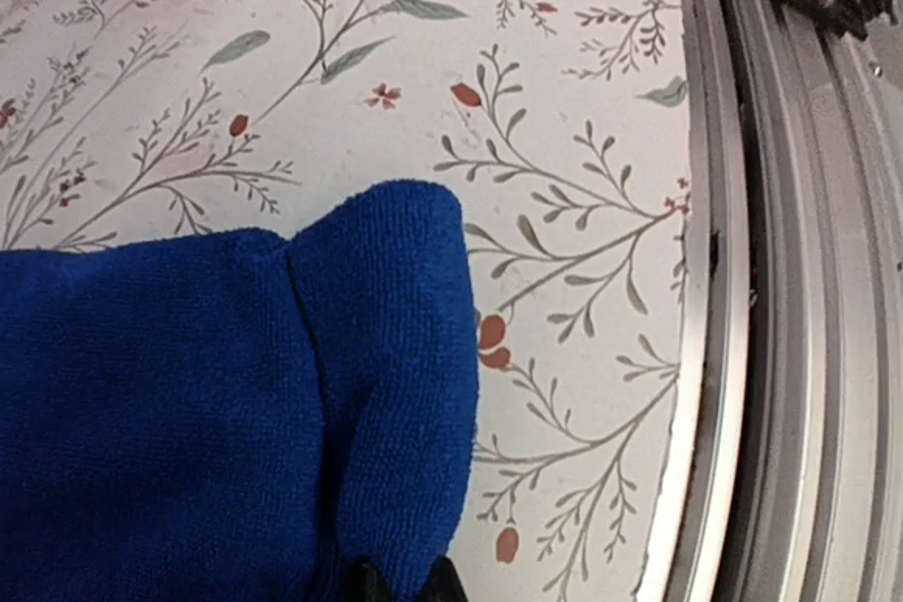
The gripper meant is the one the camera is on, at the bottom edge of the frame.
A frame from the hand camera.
- Sideways distance, fingertips to the blue cloth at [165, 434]? No need to be exact.
- left: 5cm
- How much do I need to move up or down, in my own frame, to center the gripper on the blue cloth? No need to be exact.
- up: 2cm
- Along the gripper's pointing direction, how far is the fingertip plane from the blue cloth? No need to be exact.
- 2cm
